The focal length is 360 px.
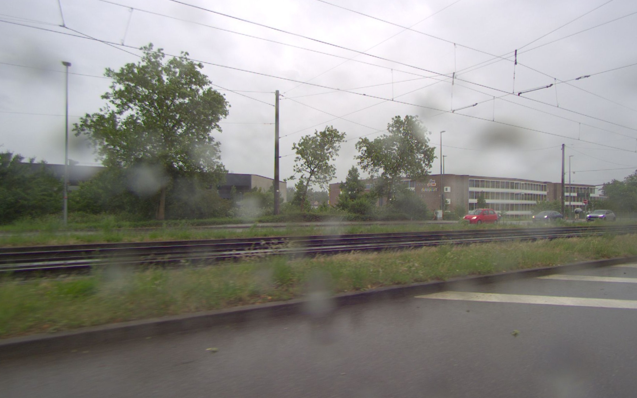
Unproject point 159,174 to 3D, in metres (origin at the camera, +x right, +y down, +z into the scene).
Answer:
(-12.31, -1.80, 28.14)

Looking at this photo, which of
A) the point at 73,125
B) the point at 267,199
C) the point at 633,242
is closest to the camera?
the point at 633,242

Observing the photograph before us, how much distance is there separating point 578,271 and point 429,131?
31458 millimetres

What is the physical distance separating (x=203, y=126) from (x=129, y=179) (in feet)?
23.5

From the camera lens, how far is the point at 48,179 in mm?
33395

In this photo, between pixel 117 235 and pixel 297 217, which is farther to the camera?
pixel 297 217

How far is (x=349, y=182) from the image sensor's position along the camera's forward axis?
4862 cm

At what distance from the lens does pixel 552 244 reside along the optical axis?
10475 millimetres

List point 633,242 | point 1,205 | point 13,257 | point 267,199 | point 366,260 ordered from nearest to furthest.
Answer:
point 366,260 < point 13,257 < point 633,242 < point 1,205 < point 267,199

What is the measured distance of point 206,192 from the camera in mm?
33481

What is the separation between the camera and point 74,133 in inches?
1054

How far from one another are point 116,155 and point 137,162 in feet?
7.28

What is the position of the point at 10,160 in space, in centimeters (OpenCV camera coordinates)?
(-2556, -306, 3041)

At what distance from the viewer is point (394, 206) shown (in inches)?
1634

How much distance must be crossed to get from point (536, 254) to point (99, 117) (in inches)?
1114

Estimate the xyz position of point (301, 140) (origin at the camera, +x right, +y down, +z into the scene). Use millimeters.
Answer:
(-1476, -4989, 32046)

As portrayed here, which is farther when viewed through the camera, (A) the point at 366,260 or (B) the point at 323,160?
(B) the point at 323,160

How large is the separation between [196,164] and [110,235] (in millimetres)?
16790

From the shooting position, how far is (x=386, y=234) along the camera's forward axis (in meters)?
15.8

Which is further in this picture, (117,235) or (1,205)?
(1,205)

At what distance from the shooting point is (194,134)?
2862 centimetres

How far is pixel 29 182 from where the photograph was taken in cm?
3100

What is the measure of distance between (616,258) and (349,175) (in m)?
40.5
